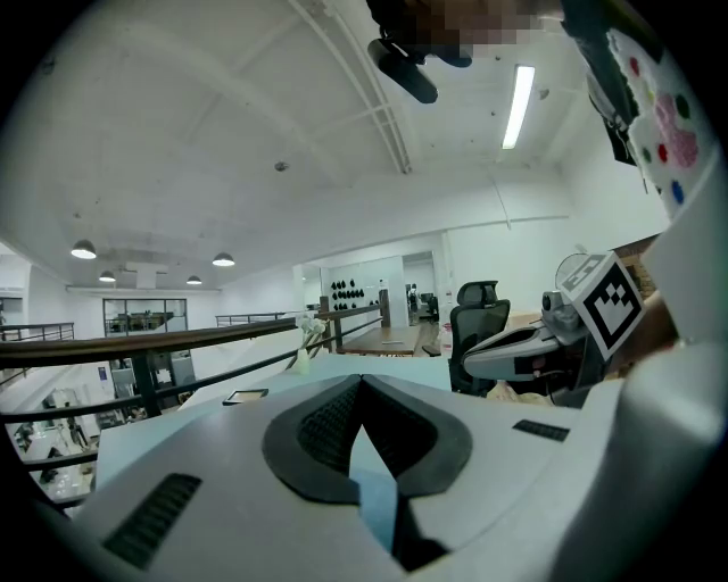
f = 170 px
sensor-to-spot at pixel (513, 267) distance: 2.13 m
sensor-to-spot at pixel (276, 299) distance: 4.58 m
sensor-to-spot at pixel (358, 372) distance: 0.79 m
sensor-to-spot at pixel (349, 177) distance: 3.22 m
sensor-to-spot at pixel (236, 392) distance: 0.54 m
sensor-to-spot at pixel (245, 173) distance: 2.49 m
